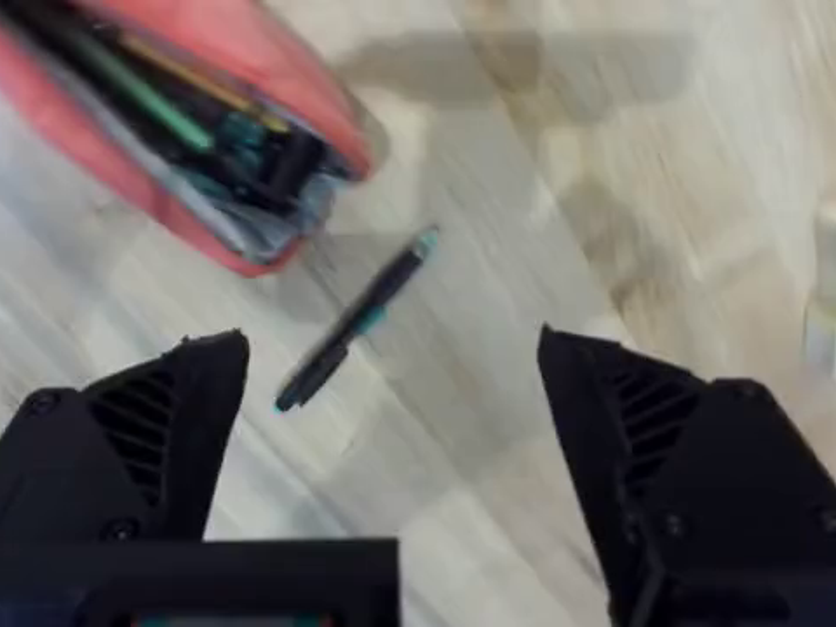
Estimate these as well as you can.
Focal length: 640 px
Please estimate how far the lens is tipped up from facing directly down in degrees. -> Approximately 23 deg
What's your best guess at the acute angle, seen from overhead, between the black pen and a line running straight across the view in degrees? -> Approximately 50 deg
